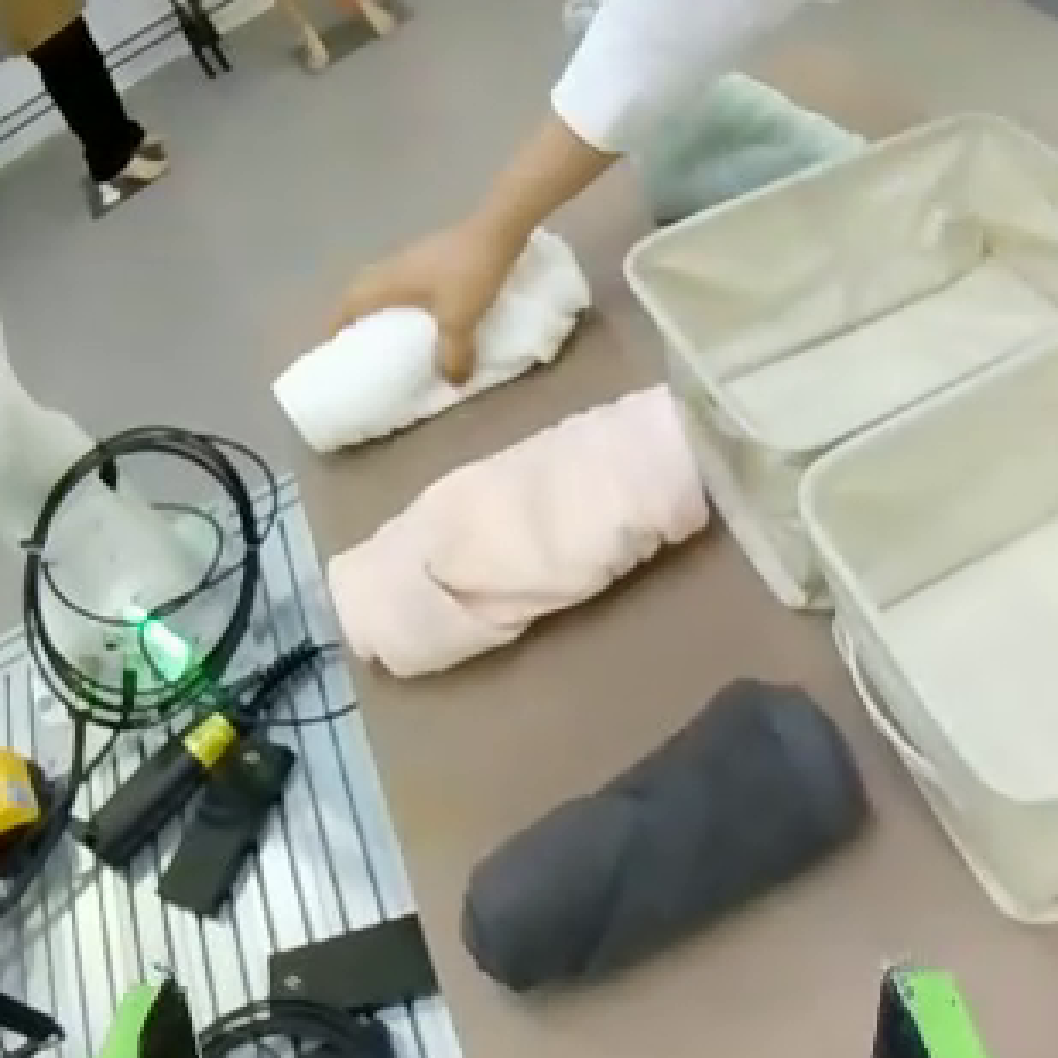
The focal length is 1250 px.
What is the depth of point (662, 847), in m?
0.58
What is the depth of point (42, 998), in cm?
93.8
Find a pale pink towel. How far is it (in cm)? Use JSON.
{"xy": [515, 539], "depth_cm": 73.0}
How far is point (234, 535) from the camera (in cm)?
109.4
